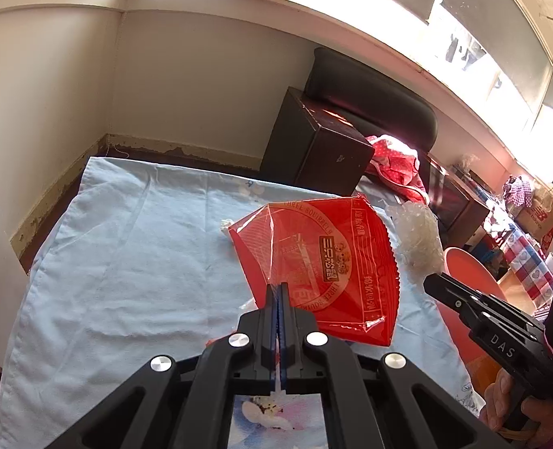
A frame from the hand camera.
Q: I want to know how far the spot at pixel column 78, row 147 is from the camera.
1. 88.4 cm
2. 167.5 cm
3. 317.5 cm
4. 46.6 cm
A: 1
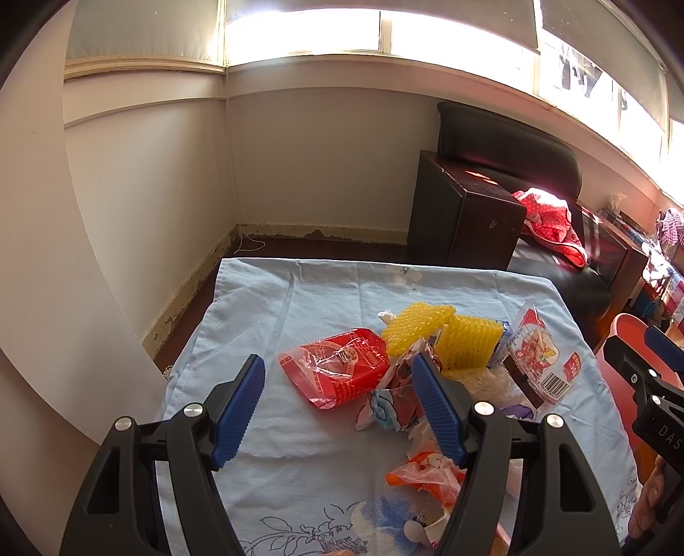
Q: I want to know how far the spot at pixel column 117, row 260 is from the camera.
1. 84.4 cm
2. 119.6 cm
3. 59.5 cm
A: 3
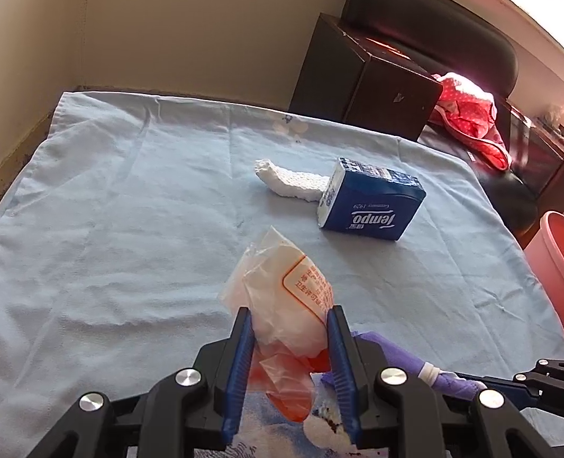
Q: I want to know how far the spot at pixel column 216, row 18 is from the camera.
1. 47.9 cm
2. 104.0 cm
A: 2
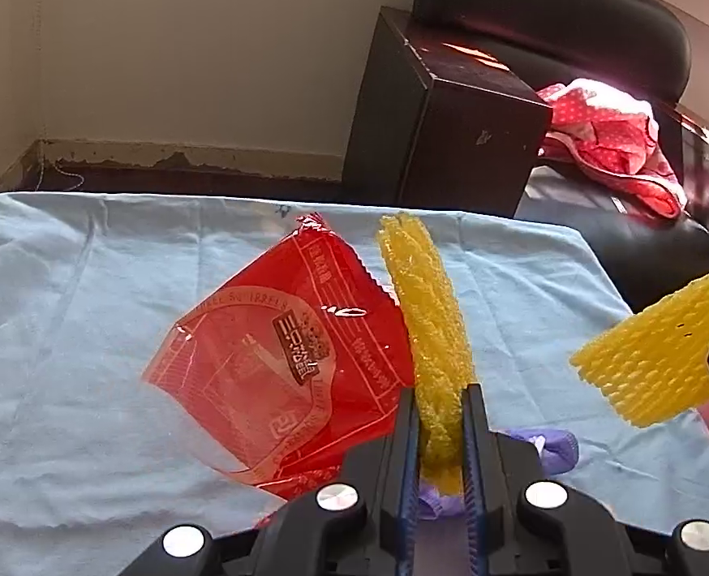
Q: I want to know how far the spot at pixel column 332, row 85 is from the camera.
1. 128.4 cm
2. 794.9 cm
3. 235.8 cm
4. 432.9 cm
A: 1
